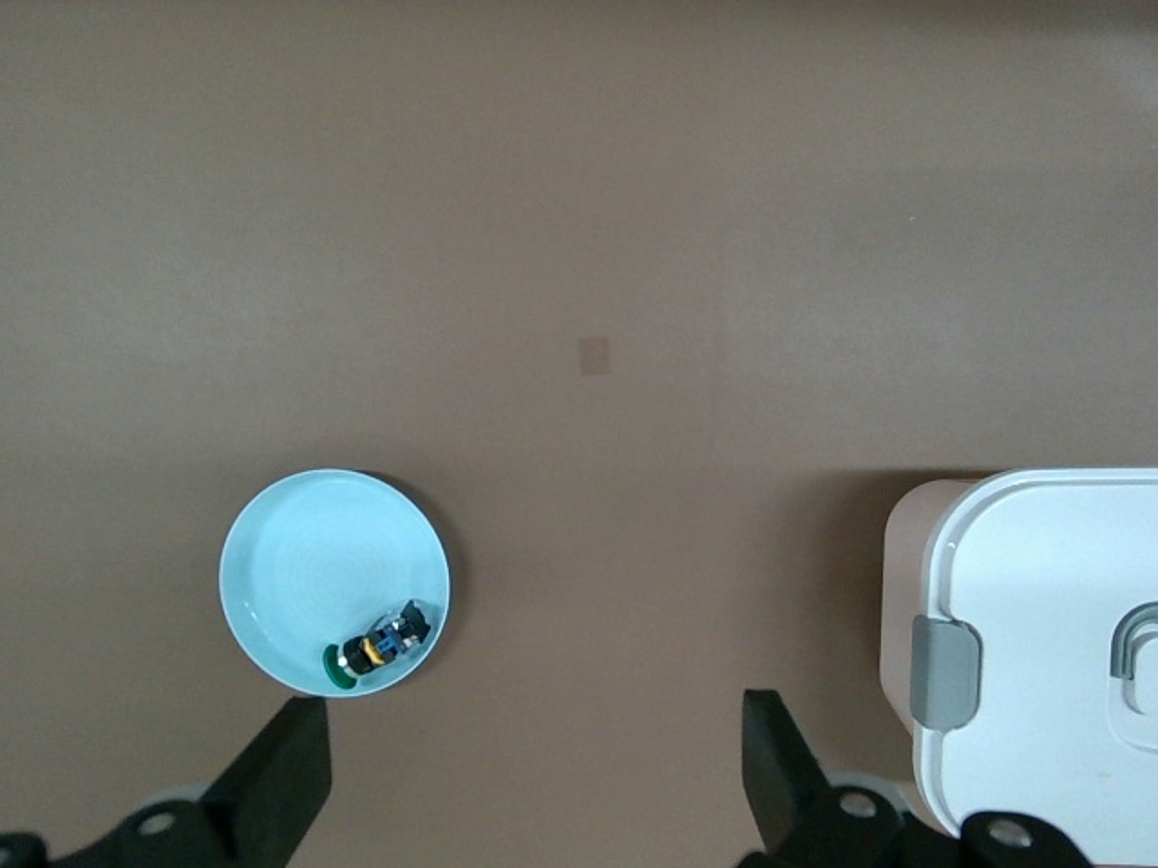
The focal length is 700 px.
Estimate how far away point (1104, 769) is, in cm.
40.4
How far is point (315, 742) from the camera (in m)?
0.144
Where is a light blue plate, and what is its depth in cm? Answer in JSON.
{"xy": [328, 552], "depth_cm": 56.9}
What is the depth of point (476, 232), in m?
0.547
